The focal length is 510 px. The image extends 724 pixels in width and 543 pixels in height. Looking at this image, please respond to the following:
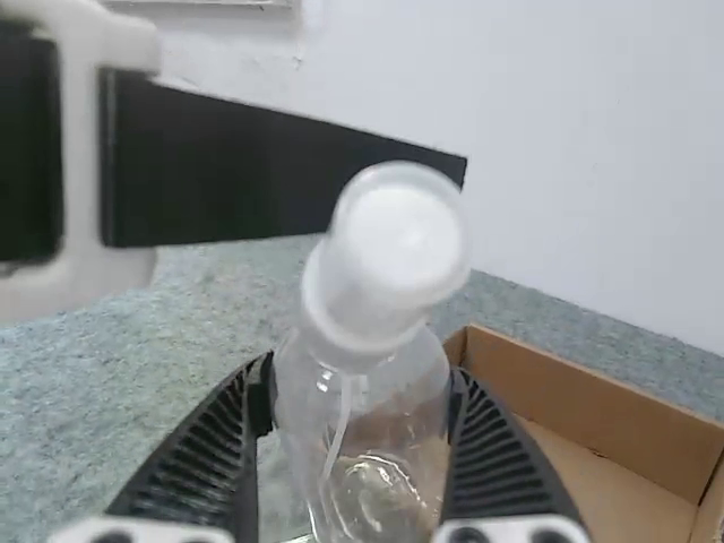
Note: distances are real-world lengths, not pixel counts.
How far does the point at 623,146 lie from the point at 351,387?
39.6 cm

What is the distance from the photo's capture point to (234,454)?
0.095 meters

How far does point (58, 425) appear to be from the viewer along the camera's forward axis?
1.111 ft

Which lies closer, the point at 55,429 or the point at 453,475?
the point at 453,475

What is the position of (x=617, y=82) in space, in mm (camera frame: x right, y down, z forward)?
(196, -153, 411)

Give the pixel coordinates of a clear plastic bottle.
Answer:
(362, 437)

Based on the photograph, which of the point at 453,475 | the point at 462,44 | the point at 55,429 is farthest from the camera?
the point at 462,44

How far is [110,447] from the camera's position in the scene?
0.322m

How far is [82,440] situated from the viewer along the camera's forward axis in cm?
32.6

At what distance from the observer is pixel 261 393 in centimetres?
11.7

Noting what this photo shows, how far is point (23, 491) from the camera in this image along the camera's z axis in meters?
0.284

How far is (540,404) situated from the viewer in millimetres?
325

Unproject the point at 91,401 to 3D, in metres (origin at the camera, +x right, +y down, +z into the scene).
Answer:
(-0.201, 0.092, 0.366)

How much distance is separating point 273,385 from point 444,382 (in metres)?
0.040

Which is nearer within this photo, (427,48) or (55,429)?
(55,429)

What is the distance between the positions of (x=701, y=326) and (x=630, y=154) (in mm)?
153

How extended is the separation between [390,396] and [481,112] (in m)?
0.437

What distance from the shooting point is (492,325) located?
0.440 metres
